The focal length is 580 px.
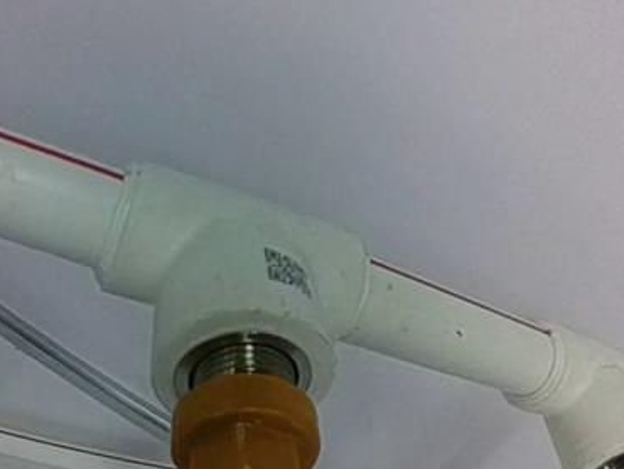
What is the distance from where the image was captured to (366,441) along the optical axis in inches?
22.13

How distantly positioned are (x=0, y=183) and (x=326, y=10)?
14.00 inches

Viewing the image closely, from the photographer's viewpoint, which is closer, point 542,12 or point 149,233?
point 149,233

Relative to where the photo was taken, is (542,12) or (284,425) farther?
(542,12)

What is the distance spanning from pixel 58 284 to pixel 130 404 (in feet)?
0.48

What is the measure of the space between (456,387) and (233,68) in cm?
34.4

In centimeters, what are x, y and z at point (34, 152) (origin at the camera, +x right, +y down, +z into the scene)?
(-6.2, -1.9, 12.1)

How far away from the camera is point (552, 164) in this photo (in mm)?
430

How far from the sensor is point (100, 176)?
4.98 inches

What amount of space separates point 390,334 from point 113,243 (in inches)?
3.02

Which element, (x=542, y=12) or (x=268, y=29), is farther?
(x=268, y=29)

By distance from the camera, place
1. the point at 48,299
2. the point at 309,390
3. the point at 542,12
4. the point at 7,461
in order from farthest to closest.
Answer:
the point at 48,299 > the point at 7,461 > the point at 542,12 > the point at 309,390

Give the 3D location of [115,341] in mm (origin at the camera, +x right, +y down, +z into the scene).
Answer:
(-203, 110, 571)

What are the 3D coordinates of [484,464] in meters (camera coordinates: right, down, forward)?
(0.180, 0.231, 0.545)

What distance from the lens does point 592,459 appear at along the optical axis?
176 mm

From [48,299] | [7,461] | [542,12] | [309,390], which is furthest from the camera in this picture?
[48,299]

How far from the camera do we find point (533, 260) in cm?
46.0

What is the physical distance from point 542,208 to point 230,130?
0.857 feet

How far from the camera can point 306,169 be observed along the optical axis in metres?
0.47

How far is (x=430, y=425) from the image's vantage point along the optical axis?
0.54 meters

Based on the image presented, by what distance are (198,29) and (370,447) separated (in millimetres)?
429

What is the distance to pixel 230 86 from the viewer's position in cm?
45.9

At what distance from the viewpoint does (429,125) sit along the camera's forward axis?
44.0 cm
